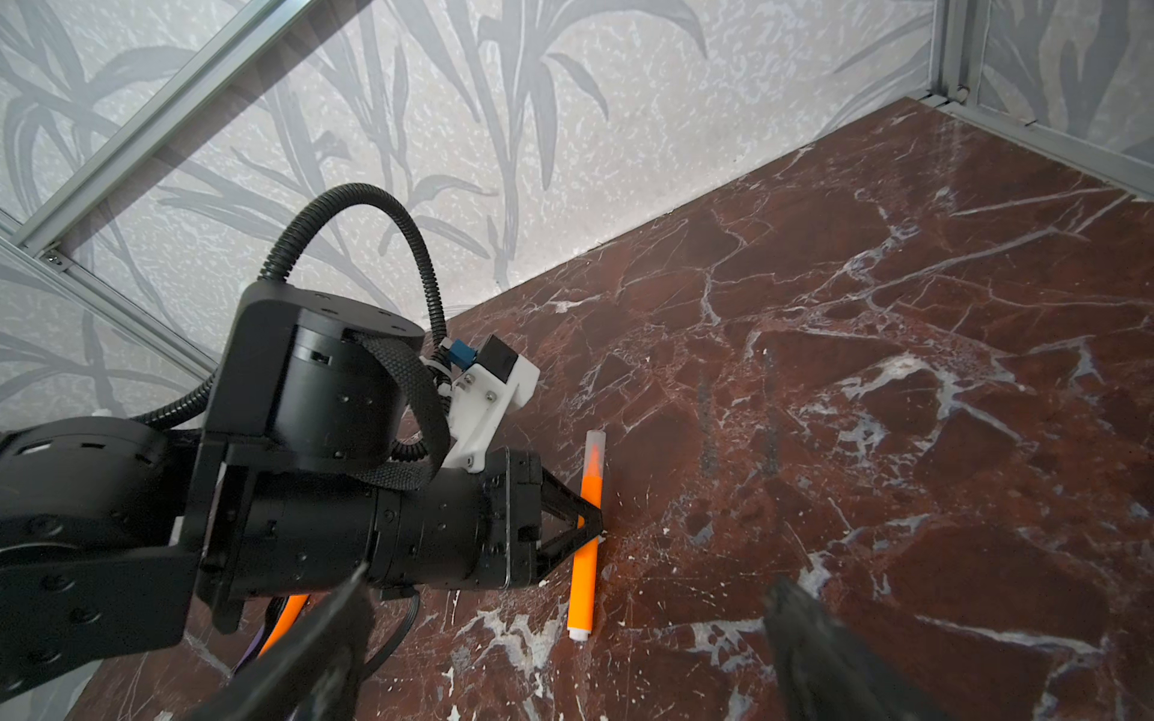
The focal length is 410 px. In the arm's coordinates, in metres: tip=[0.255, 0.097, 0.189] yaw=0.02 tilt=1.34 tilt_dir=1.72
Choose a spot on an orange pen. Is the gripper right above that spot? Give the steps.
Orange pen: pixel (583, 580)
Where the gripper would land: below the image
Gap right in the image ≈ -0.073 m
Gap up in the image ≈ 0.075 m
Image right, in the arm's axes = (cos(yaw), sin(yaw)) = (cos(0.02), sin(0.02)) = (1.000, 0.020)
Image up, in the arm's axes = (-sin(yaw), cos(yaw)) = (-0.020, 1.000)
Move = gap right * image right + gap up * image up = -0.073 * (1.000, 0.020) + 0.075 * (-0.020, 1.000) = (-0.074, 0.074) m
Goal = tip + move = (0.255, 0.097) + (-0.074, 0.074) = (0.181, 0.171) m
Length of the move = sqrt((-0.074)^2 + 0.074^2) = 0.105 m
Lined up (within 0.02 m)? 0.105 >= 0.02, so no
